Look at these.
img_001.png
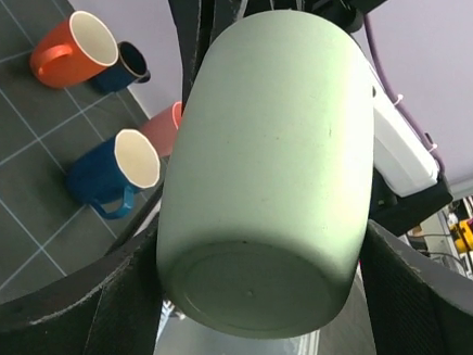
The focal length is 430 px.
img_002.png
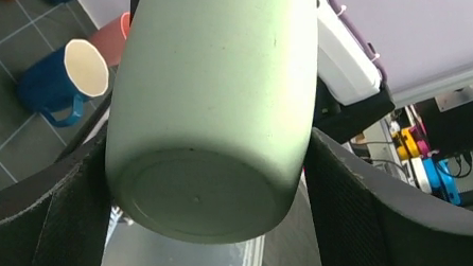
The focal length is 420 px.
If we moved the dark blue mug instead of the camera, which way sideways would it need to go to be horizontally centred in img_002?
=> right
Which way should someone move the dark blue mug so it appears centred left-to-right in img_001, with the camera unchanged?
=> right
